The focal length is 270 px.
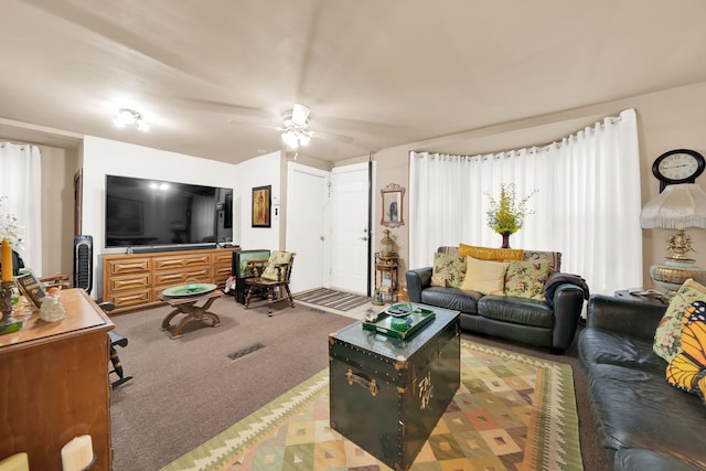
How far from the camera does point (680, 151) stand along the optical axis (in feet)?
7.75

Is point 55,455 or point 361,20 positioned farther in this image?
point 361,20

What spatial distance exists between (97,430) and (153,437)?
489mm

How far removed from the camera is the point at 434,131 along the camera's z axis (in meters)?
3.49

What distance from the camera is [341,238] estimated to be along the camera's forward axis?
16.4ft

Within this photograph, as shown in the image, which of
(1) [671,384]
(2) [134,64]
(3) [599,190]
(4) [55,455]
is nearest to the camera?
(4) [55,455]

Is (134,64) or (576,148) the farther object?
(576,148)

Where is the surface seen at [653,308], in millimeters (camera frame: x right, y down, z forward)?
(1912, 463, 1689)

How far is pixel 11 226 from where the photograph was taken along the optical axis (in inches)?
46.1

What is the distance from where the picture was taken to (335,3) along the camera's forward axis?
1498 mm

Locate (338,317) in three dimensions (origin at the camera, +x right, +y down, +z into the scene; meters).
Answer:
(-0.19, 1.05, 3.42)

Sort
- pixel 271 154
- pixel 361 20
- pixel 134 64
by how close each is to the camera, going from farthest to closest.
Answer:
pixel 271 154 > pixel 134 64 > pixel 361 20

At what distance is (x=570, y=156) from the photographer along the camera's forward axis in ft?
10.4

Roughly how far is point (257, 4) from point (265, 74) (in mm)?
667

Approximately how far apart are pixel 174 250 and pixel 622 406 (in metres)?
5.05

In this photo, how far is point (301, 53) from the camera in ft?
6.26

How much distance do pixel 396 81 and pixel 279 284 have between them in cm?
281

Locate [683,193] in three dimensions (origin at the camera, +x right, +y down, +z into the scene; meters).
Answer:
(2.52, -0.32, 2.02)

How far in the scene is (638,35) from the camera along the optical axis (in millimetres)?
1762

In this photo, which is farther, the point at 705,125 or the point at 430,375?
the point at 705,125

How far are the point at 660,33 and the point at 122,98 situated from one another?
434cm

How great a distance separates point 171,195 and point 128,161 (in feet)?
2.40

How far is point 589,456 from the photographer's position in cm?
132
